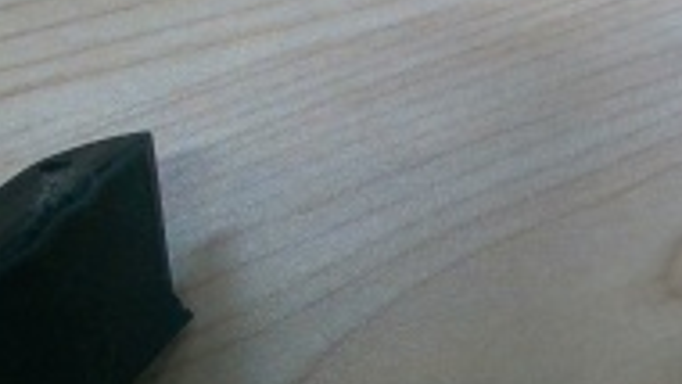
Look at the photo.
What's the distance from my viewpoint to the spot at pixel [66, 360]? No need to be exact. about 3 inches
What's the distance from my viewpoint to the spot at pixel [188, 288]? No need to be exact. about 4 inches
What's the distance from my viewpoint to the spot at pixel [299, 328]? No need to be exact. about 4 inches
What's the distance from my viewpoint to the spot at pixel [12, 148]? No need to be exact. about 4 inches
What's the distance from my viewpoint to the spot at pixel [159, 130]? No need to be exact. about 4 inches
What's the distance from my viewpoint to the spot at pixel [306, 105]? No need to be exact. about 4 inches
